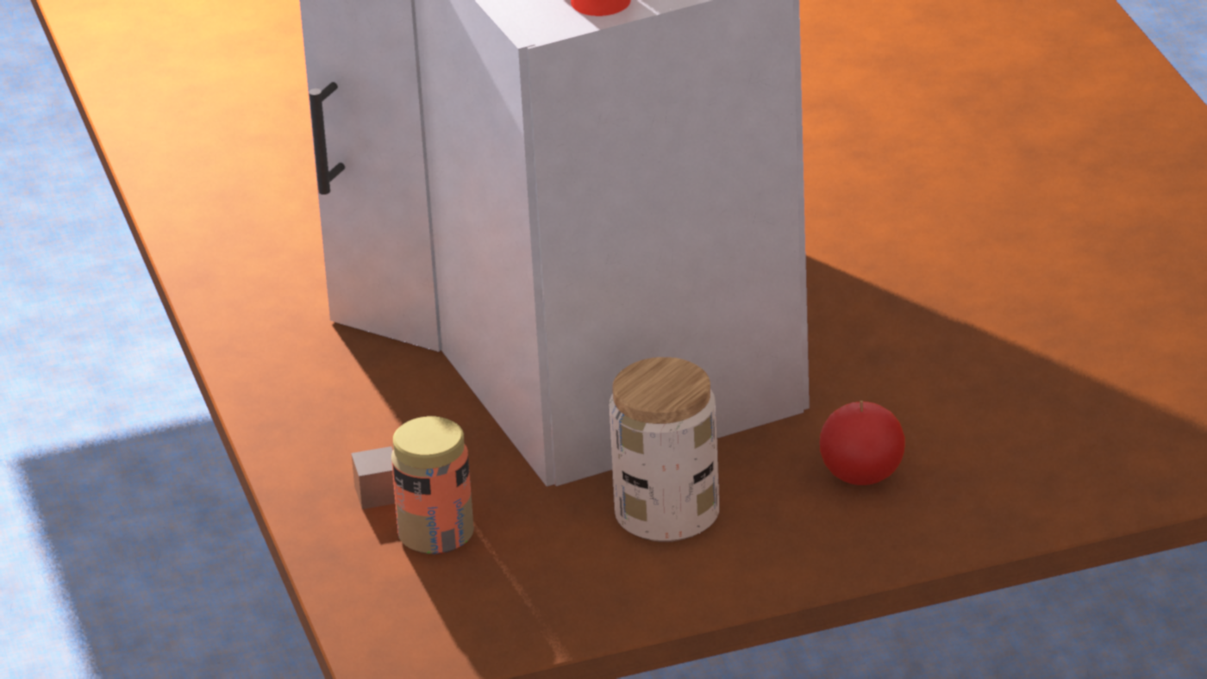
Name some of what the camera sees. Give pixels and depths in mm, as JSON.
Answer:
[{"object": "jar", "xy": [664, 449], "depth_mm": 3713}]

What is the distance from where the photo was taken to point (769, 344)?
3.87m

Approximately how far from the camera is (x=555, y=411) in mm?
3807

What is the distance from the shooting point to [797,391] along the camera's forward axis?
3.91 m

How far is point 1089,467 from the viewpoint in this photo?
383.6 centimetres

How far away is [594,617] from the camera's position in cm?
369.0

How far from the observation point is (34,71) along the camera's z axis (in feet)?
20.10

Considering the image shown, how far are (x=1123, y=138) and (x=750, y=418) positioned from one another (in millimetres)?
600

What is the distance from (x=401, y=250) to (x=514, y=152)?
1.073 ft

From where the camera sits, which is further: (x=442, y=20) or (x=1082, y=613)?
(x=1082, y=613)

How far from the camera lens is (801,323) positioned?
387.8 cm

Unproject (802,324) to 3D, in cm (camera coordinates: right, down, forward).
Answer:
(17.5, -1.3, 387.9)

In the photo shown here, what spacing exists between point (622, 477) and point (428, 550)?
17.7cm

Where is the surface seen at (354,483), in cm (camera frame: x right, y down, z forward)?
(-21.7, 12.6, 385.7)

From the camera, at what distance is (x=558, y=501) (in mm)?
3830

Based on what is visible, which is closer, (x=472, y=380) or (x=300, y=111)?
(x=472, y=380)

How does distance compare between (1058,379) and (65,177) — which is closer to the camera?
(1058,379)

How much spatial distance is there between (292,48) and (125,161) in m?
0.26
